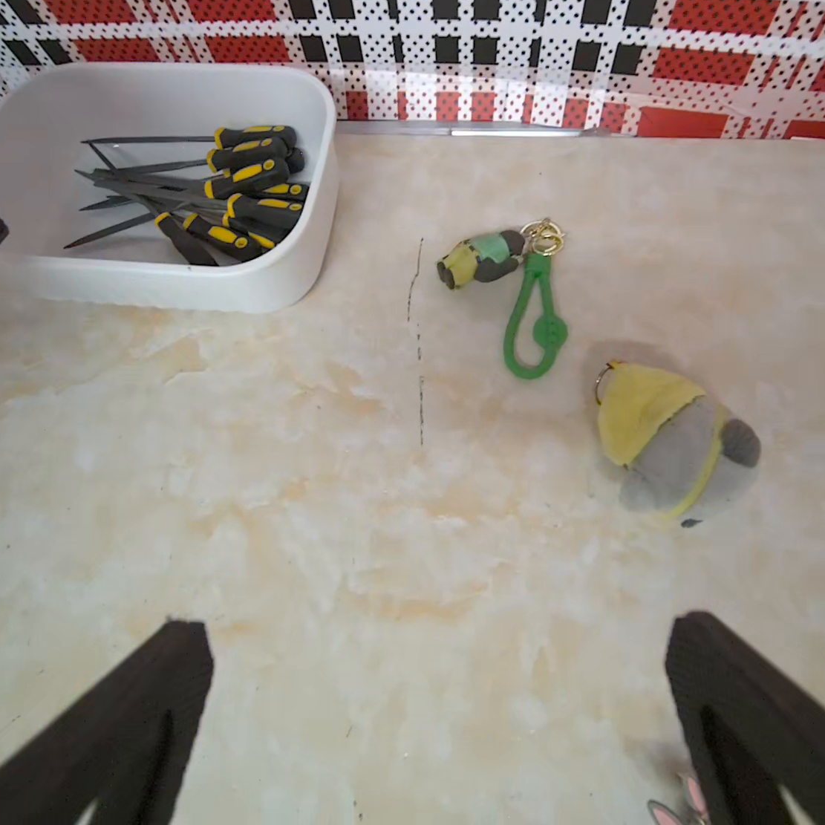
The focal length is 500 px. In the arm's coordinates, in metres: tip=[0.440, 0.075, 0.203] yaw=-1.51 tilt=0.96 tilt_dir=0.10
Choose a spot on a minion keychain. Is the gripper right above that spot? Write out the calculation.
Minion keychain: pixel (484, 257)
Going straight down, the gripper lands at: (453, 662)
Offset right in the picture ≈ 0.024 m
Offset up in the picture ≈ 0.220 m
Picture right, in the arm's axes = (cos(yaw), sin(yaw)) = (cos(-1.51), sin(-1.51)) = (0.061, -0.998)
Picture up, in the arm's axes = (-sin(yaw), cos(yaw)) = (0.998, 0.061)
Move = offset right × picture right + offset up × picture up = 0.024 × (0.061, -0.998) + 0.220 × (0.998, 0.061) = (0.221, -0.011) m
Goal = tip + move = (0.440, 0.075) + (0.221, -0.011) = (0.661, 0.064) m
Length of the move = √(0.221² + (-0.011)²) = 0.221 m
Lined up (within 0.02 m)? 0.221 ≥ 0.02, so no
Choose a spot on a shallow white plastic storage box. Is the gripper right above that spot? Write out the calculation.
Shallow white plastic storage box: pixel (14, 177)
Going straight down, the gripper lands at: (453, 662)
Offset right in the picture ≈ -0.316 m
Offset up in the picture ≈ 0.286 m
Picture right, in the arm's axes = (cos(yaw), sin(yaw)) = (cos(-1.51), sin(-1.51)) = (0.061, -0.998)
Picture up, in the arm's axes = (-sin(yaw), cos(yaw)) = (0.998, 0.061)
Move = offset right × picture right + offset up × picture up = -0.316 × (0.061, -0.998) + 0.286 × (0.998, 0.061) = (0.266, 0.333) m
Goal = tip + move = (0.440, 0.075) + (0.266, 0.333) = (0.706, 0.408) m
Length of the move = √(0.266² + 0.333²) = 0.426 m
Lined up (within 0.02 m)? 0.426 ≥ 0.02, so no
